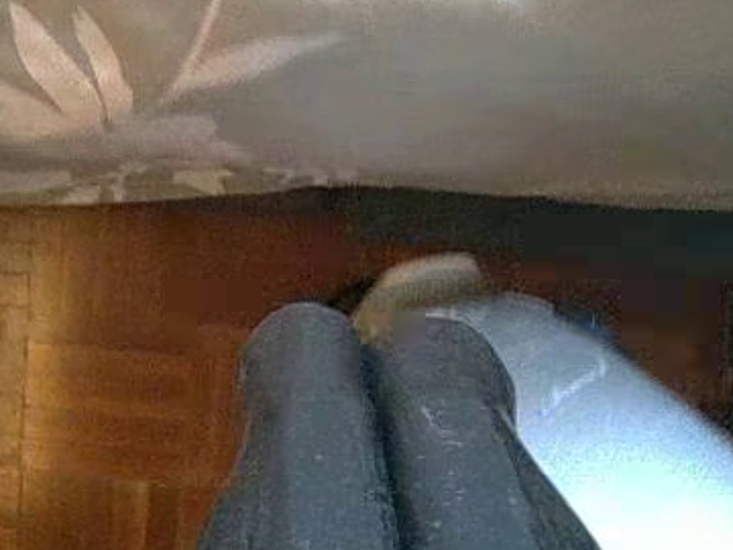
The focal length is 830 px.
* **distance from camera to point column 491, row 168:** 25.9 centimetres
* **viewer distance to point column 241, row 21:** 18.7 centimetres
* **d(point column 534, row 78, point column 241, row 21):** 7.2 centimetres
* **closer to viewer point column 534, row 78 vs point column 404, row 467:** point column 404, row 467
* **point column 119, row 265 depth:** 64.9 centimetres
